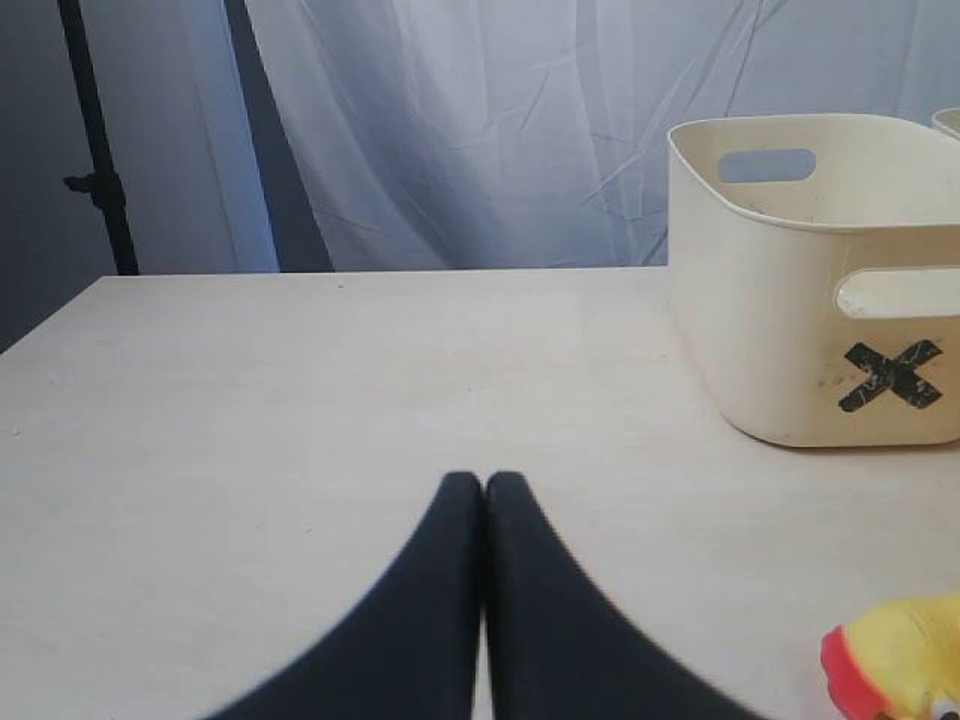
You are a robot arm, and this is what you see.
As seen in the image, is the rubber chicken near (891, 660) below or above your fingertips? The rubber chicken near (891, 660) appears below the fingertips in the image.
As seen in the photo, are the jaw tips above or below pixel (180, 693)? In the photo, the jaw tips are above pixel (180, 693).
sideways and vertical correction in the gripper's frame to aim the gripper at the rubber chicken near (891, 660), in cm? Shift 15.4 centimeters right and 14.4 centimeters down.
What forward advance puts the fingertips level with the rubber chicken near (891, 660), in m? That'd be 0.117 meters.
